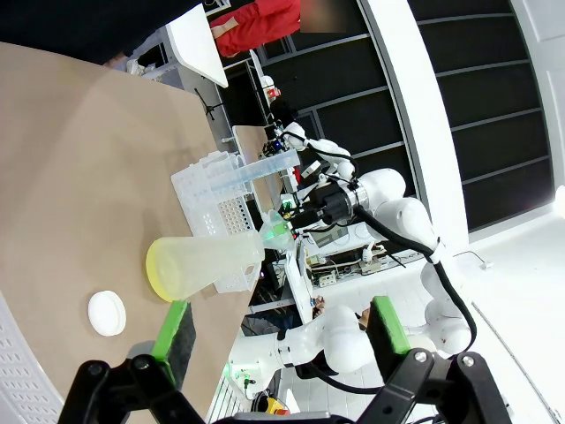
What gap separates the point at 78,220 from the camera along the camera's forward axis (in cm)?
32.3

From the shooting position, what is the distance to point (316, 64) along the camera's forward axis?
3883mm

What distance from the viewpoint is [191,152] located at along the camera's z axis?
0.740 meters

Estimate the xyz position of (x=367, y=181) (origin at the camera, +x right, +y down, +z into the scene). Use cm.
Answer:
(20.4, -8.6, 73.1)

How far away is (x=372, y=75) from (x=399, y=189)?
368.0 centimetres

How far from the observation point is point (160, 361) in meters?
0.097

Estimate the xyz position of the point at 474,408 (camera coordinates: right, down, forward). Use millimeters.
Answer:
(58, 57, 71)

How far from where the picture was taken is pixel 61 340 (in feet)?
0.807

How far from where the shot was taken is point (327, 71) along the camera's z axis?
3897 millimetres

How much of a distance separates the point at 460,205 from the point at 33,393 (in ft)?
15.377

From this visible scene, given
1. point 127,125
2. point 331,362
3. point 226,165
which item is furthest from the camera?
point 331,362

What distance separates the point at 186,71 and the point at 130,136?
3.332 m

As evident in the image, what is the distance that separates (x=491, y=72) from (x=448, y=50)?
73.4cm

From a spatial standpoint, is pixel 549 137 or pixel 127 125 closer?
pixel 127 125

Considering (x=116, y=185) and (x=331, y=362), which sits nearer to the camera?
(x=116, y=185)

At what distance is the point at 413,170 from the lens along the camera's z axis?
4.083m

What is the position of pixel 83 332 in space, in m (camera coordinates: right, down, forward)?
(-0.210, 0.122, 0.280)

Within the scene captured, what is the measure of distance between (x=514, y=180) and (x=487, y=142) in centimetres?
77.1

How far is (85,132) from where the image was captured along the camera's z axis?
14.42 inches

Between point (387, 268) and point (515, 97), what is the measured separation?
3271mm

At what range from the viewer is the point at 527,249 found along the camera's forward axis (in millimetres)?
3405

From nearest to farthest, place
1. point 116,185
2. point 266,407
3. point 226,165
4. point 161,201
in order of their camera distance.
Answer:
point 116,185, point 161,201, point 226,165, point 266,407
